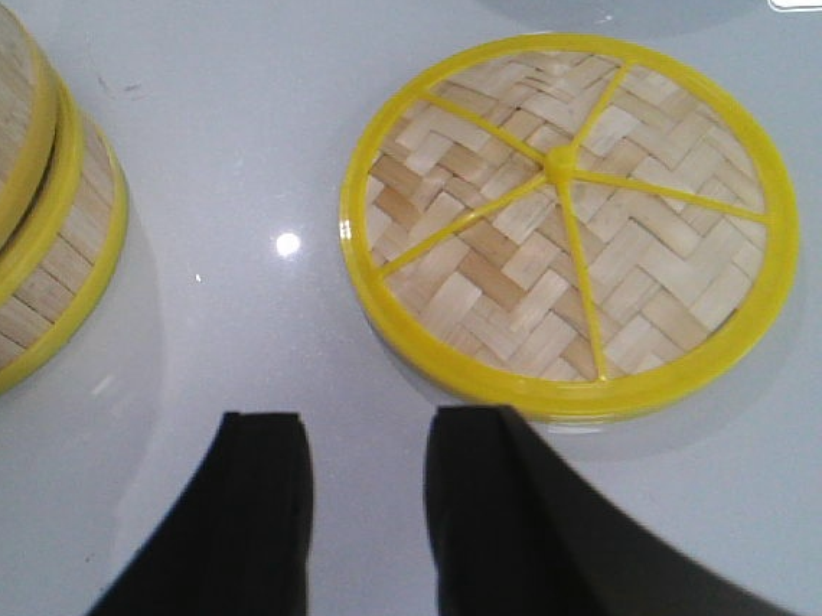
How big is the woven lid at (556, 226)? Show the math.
True size ≈ 21.6 cm
Opposite edges: (342, 226), (796, 226)
Apparent size = 796 - 342 = 454 px
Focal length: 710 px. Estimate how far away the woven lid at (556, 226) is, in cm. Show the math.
Distance from the camera = focal length × true size / apparent size = 710 × 21.6 / 454 = 33.8 cm
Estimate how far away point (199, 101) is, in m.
0.448
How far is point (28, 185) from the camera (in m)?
0.323
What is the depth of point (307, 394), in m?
0.350
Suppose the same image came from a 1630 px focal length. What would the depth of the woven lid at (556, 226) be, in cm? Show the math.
Distance from the camera = focal length × true size / apparent size = 1630 × 21.6 / 454 = 77.6 cm
